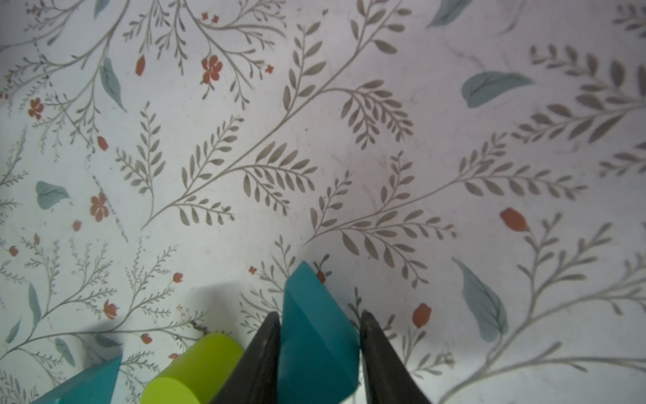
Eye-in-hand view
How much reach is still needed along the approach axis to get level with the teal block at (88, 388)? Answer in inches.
~0.3 in
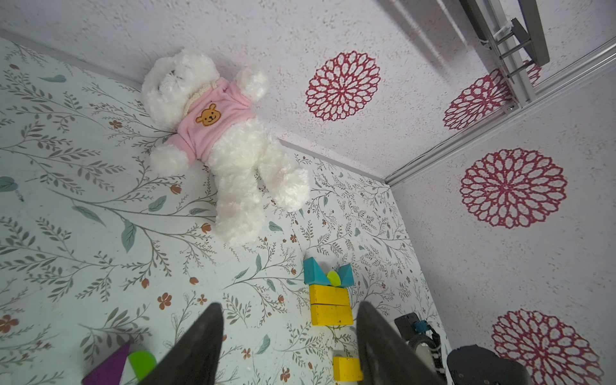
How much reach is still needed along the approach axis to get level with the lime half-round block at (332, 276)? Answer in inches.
~9.3 in
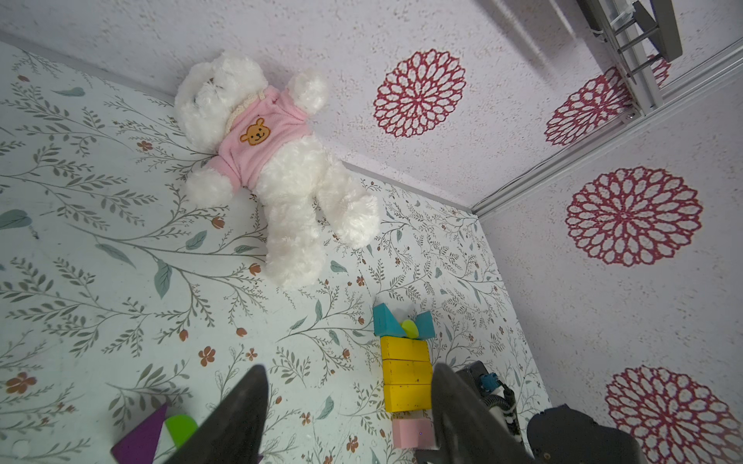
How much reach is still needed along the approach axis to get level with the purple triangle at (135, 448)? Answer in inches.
~1.8 in
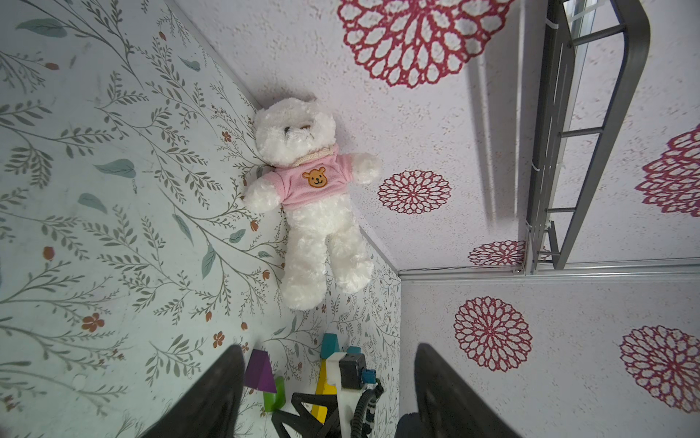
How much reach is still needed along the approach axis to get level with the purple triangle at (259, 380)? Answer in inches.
~5.0 in
